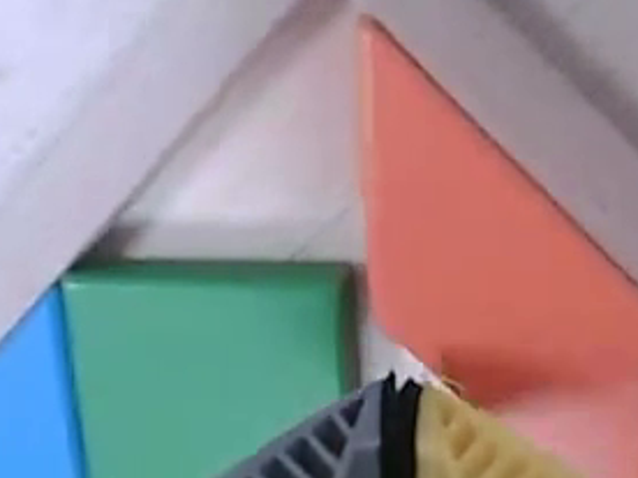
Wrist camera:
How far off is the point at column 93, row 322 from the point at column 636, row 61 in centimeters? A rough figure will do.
About 7cm.
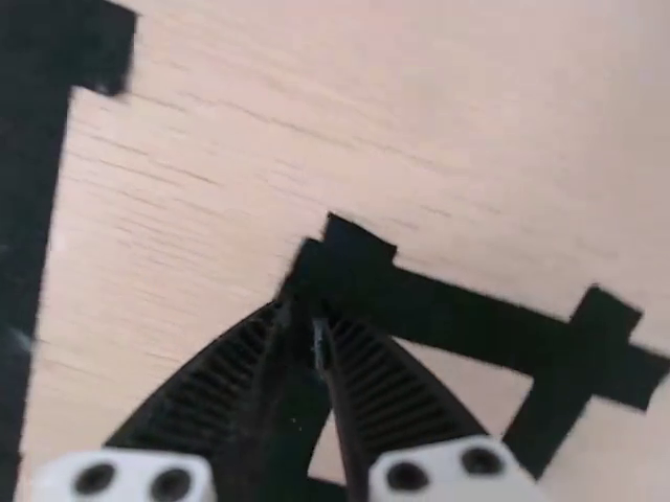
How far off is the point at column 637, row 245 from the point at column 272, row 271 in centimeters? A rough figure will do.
About 9cm.
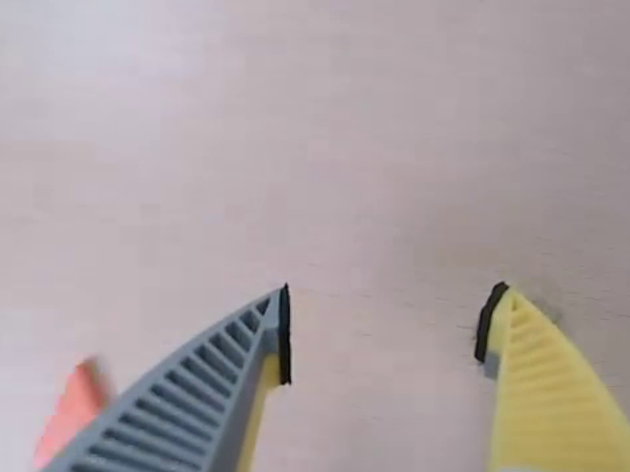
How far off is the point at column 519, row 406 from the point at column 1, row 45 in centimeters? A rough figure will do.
About 19cm.
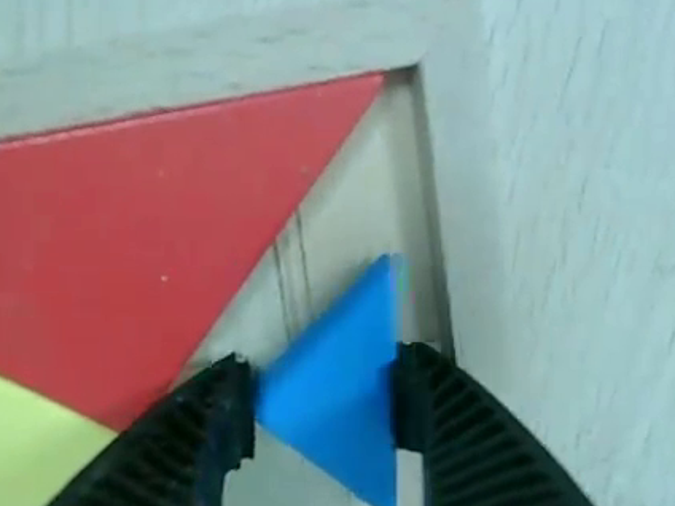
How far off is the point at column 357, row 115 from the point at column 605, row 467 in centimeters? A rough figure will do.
About 9cm.
